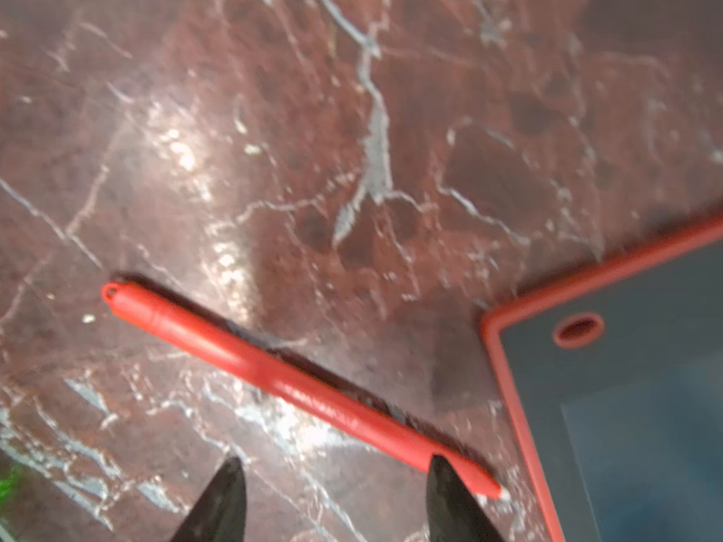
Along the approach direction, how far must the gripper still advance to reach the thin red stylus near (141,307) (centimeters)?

1.6 cm forward.

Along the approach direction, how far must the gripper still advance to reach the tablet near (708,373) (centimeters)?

1.3 cm forward.

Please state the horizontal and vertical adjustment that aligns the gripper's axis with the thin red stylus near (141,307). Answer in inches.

You'd move 1.8 in left and 1.3 in up.

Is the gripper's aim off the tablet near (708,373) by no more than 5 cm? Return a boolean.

false

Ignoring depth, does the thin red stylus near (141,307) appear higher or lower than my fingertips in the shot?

In the shot, the thin red stylus near (141,307) appears higher than the fingertips.

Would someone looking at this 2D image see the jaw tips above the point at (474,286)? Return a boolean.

False.

